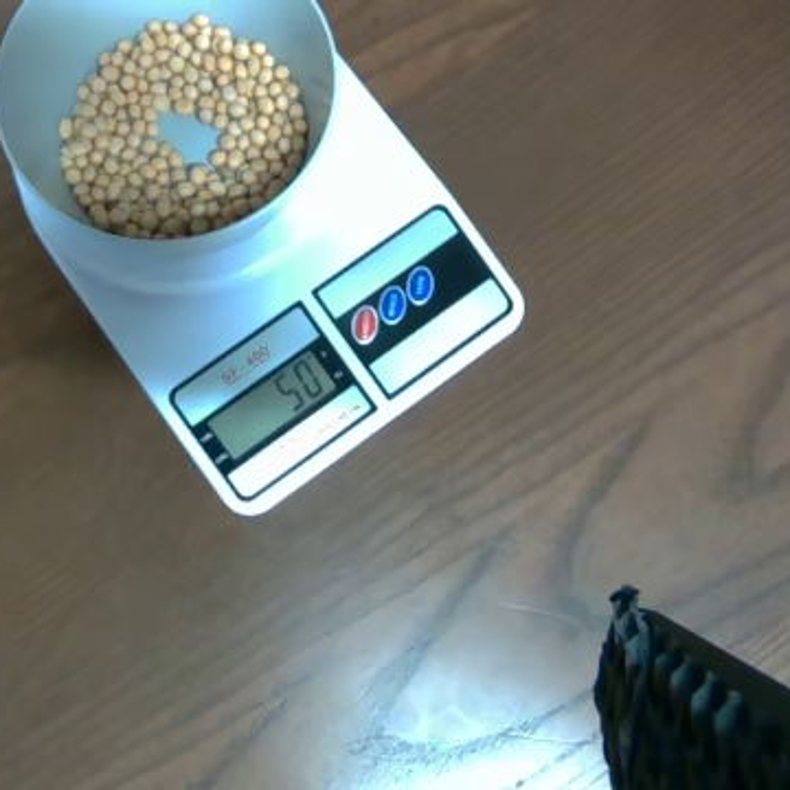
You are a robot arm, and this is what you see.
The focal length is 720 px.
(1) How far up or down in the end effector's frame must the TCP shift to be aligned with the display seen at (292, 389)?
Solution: 55 millimeters down
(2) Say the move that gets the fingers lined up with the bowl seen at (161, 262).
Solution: 47 millimeters to the left / 2 millimeters up
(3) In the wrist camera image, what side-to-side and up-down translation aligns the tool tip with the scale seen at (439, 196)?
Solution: 62 millimeters to the right / 15 millimeters up
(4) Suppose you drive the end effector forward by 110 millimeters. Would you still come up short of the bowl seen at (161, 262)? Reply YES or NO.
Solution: YES
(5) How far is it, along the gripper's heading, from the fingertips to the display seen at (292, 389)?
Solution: approx. 194 millimeters
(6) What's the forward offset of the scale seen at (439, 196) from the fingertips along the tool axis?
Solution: approx. 239 millimeters
